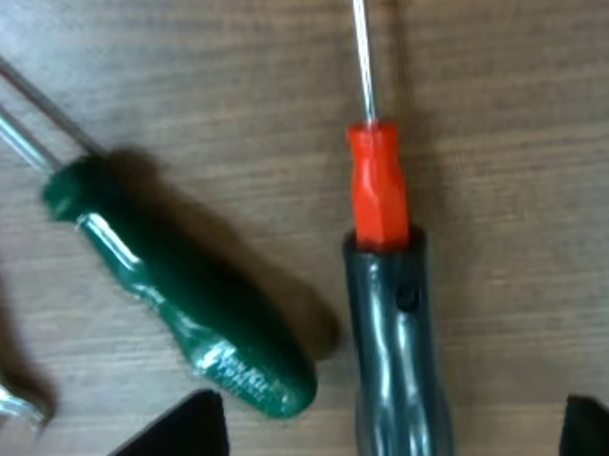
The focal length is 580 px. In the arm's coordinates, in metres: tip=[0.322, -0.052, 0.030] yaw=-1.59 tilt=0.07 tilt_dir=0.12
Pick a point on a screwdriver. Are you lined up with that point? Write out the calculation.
Screwdriver: at (403, 423)
Going straight down, the gripper lands at: (393, 344)
Error right in the picture ~ 0.002 m
Error up in the picture ~ -0.019 m
Picture right, in the arm's axes = (cos(yaw), sin(yaw)) = (cos(-1.59), sin(-1.59)) = (-0.019, -1.000)
Picture up, in the arm's axes = (-sin(yaw), cos(yaw)) = (1.000, -0.019)
Move = error right * picture right + error up * picture up = 0.002 * (-0.019, -1.000) + (-0.019) * (1.000, -0.019) = (-0.019, -0.002) m
Goal = tip + move = (0.322, -0.052) + (-0.019, -0.002) = (0.303, -0.054) m
Length of the move = sqrt((-0.019)**2 + (-0.002)**2) = 0.019 m
Lined up (within 0.02 m)? 0.019 < 0.02, so yes
